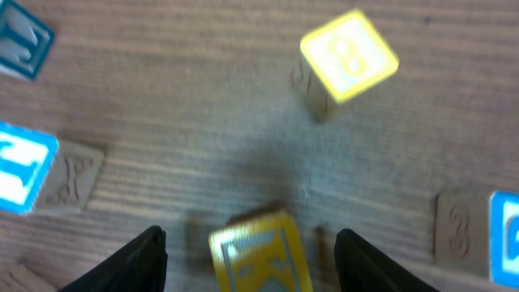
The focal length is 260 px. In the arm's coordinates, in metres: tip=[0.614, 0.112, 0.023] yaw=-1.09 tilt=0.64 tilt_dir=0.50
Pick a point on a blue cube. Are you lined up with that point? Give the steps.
Blue cube: at (26, 35)
Spot straight below the gripper: (256, 241)
Error right in the image: about -0.118 m
Error up in the image: about 0.096 m
Image right, in the arm's axes = (cos(yaw), sin(yaw)) = (cos(-1.09), sin(-1.09)) = (0.462, -0.887)
Image up, in the arm's axes = (-sin(yaw), cos(yaw)) = (0.887, 0.462)
Move = error right * image right + error up * image up = -0.118 * (0.462, -0.887) + 0.096 * (0.887, 0.462) = (0.031, 0.149) m
Target = tip + move = (0.614, 0.112) + (0.031, 0.149) = (0.645, 0.261) m
Length of the move = sqrt(0.031^2 + 0.149^2) = 0.152 m
Lined up (within 0.02 m)? 0.152 >= 0.02, so no
